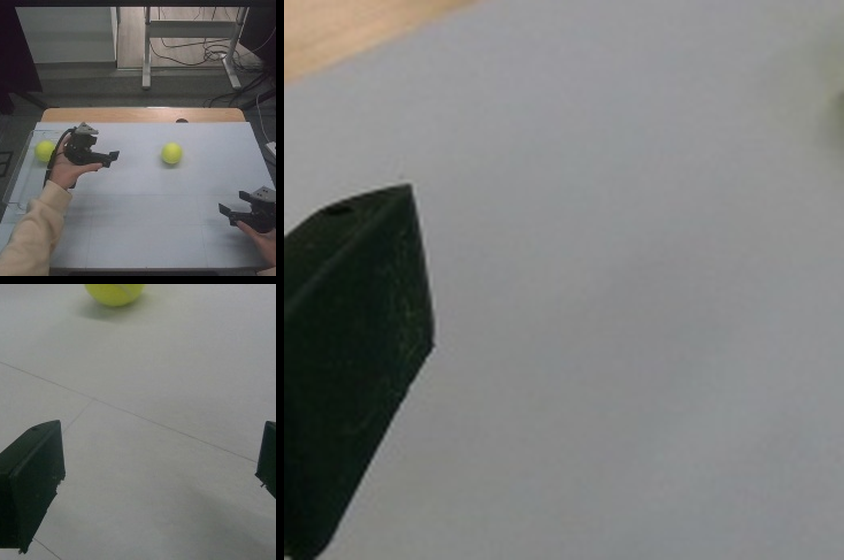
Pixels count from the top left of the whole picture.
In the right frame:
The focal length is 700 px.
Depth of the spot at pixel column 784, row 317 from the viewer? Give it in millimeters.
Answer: Looks like 238 mm.
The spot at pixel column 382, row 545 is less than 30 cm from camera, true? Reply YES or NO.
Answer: YES.
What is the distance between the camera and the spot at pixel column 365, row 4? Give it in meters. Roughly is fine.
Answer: I'd say 0.37 m.
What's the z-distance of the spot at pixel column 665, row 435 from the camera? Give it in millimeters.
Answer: 219 mm or so.
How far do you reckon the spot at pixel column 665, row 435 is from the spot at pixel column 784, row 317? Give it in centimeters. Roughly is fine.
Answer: Roughly 6 cm.
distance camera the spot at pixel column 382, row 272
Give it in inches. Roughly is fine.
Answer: 4 in, roughly.
